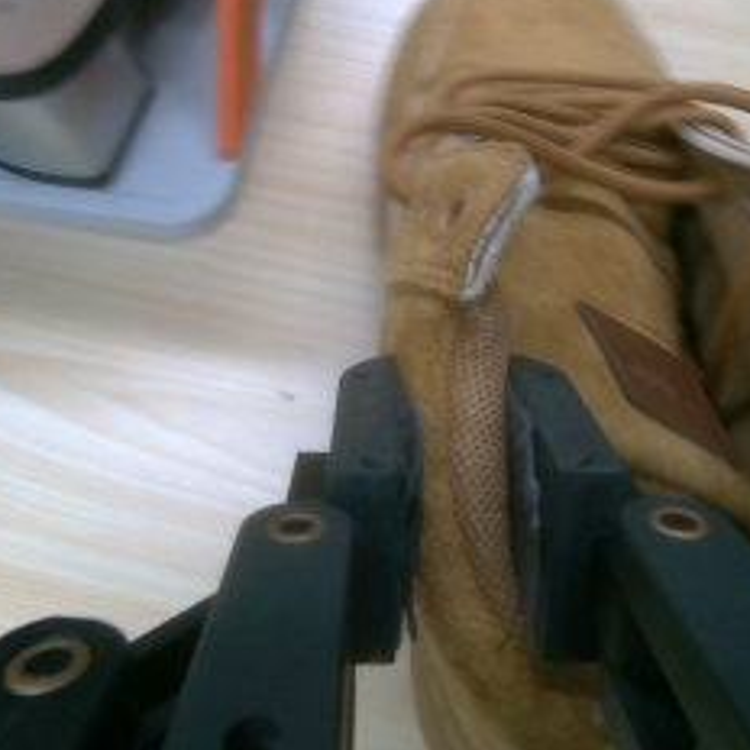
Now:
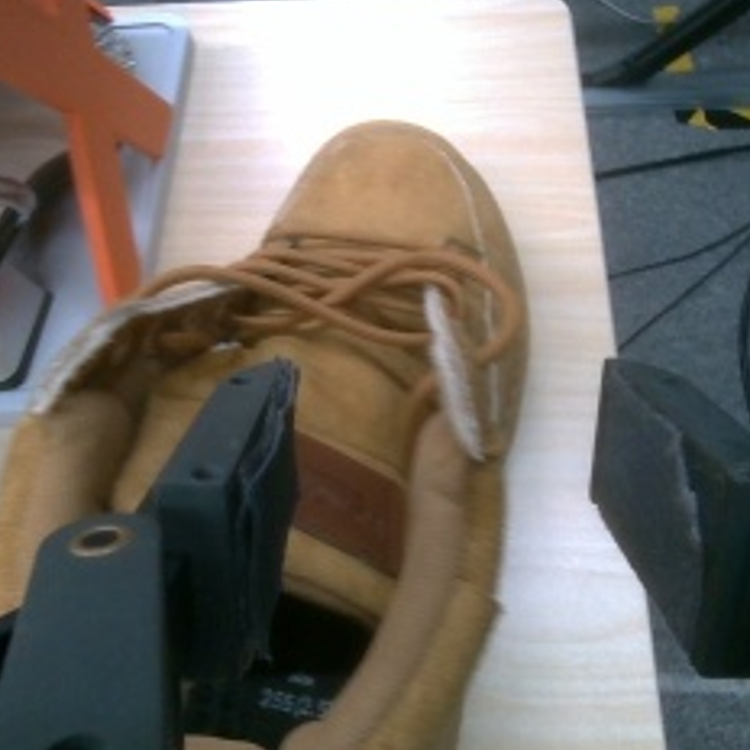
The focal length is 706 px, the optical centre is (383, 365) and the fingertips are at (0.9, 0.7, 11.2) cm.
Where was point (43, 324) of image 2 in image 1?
[143, 119]
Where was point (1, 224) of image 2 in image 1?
out of view
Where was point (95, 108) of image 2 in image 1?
out of view
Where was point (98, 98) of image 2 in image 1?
out of view
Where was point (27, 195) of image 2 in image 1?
out of view
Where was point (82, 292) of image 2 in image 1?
[189, 94]
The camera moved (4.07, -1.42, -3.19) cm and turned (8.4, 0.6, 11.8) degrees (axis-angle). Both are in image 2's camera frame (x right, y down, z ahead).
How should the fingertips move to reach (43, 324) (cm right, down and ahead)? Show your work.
Match in image 1: (143, 119)
Lens distortion: small
Corrected for the turn = (143, 119) rotated by (-8.4, -0.6, -11.8) degrees = (109, 281)
Shift in x = 109 - 43 = 66 px
Pixels from centre = 109 - 383 = -274 px
Depth = (focal length * move right - pixels from centre * move ahead) / shift = (706 * 4.07 - (-274) * (-3.19)) / 66 = (2873.42 - 874.06) / 66 = 1999.36 / 66 = 30.3 cm
Right of the camera = (x - centre x) * depth / focal length = (43 - 383) * 30.3 / 706 = -14.6 cm
Down from the camera = (y - centre y) * depth / focal length = (324 - 365) * 30.3 / 706 = -1.8 cm
From the fingertips = (right, down, depth) - fingertips = (-14.6, -1.8, 30.3) - (0.9, 0.7, 11.2) = (-15.5, -2.5, 19.1) cm
Is that point where the fingertips would close? no
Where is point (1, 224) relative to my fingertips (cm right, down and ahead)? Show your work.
Match in image 1: out of view, so can't triangulate
Depth by eye ≈ 27.5 cm
Right of the camera = (x - centre x) * depth / focal length = (1 - 383) * 27.5 / 706 = -14.9 cm
Down from the camera = (y - centre y) * depth / focal length = (224 - 365) * 27.5 / 706 = -5.5 cm
From the fingertips = (right, down, depth) - fingertips = (-14.9, -5.5, 27.5) - (0.9, 0.7, 11.2) = (-15.8, -6.2, 16.3) cm
Is that point where the fingertips would close? no
